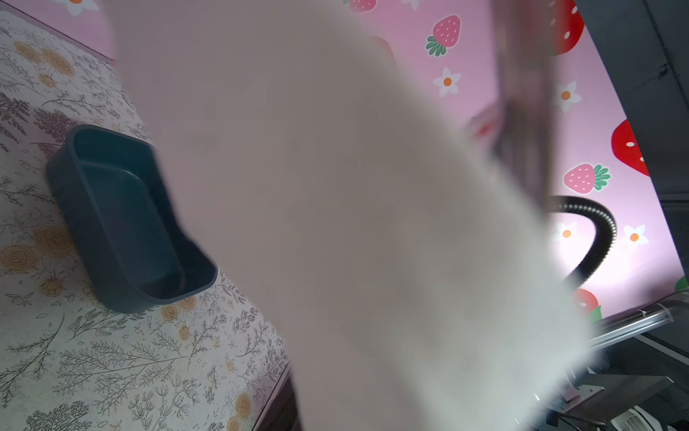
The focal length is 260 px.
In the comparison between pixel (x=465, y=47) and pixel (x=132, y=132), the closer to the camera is pixel (x=132, y=132).
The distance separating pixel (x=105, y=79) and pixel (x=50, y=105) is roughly 6.1 inches.
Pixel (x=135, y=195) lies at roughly 17.2 inches from the camera.
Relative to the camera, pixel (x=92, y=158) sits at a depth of 15.1 inches.
